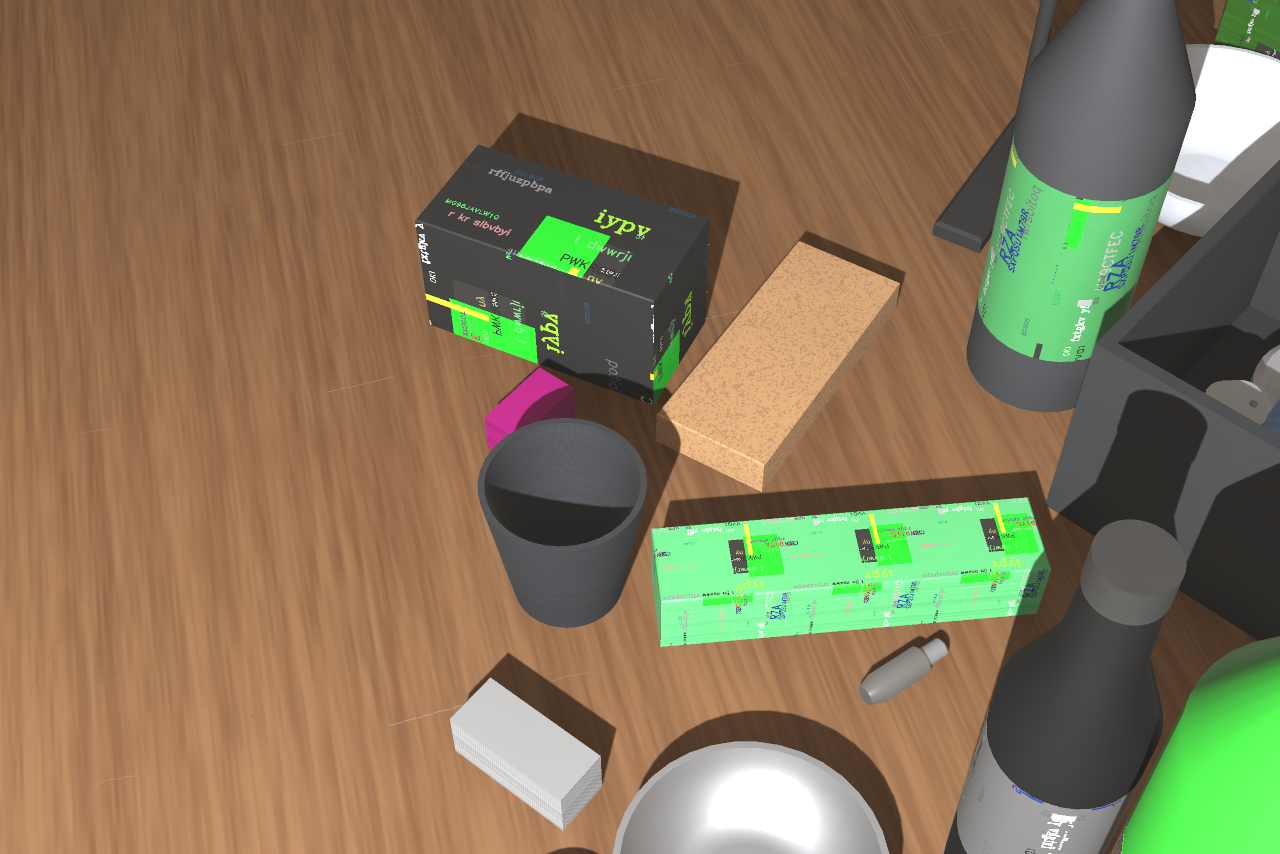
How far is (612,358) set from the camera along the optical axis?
2.804 feet

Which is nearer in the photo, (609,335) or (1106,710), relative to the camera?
(1106,710)

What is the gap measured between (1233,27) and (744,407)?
414mm

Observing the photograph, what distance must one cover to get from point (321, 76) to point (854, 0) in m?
0.359

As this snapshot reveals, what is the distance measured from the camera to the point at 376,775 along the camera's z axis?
72.9 centimetres

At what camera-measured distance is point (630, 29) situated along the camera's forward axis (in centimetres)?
107.9

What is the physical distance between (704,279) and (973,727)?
0.280 m

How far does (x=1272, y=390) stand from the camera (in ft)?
2.705

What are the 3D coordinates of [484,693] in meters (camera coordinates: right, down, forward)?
(-0.069, 0.118, 0.724)

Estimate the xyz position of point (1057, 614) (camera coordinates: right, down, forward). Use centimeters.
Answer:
(20.1, 9.0, 78.3)

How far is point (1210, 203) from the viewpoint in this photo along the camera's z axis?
964mm

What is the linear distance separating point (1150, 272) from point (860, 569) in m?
0.303

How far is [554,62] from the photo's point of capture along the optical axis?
3.468 ft

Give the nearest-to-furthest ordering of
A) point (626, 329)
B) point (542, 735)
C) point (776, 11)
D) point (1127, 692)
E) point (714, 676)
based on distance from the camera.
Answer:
point (1127, 692) → point (542, 735) → point (714, 676) → point (626, 329) → point (776, 11)

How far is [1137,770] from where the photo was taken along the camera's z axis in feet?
1.908

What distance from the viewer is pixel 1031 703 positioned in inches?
22.65

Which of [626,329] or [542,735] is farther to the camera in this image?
[626,329]
